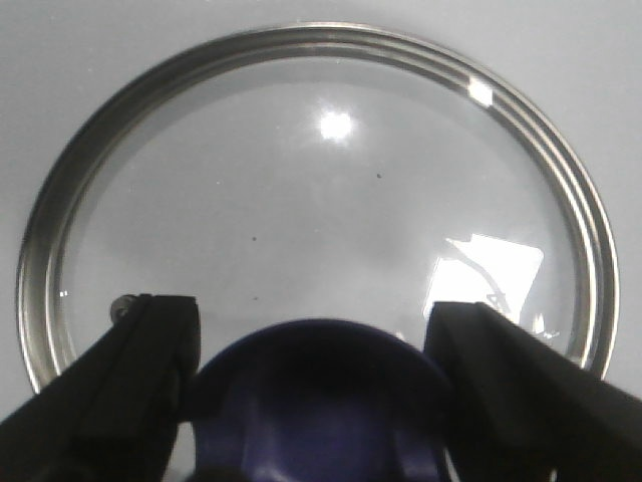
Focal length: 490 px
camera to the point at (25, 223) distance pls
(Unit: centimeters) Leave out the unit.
14.6

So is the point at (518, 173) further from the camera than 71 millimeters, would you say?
Yes.

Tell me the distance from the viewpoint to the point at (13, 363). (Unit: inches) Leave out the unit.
6.2

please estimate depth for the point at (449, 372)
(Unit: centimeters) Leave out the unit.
9.7

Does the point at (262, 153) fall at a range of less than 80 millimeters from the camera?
No.

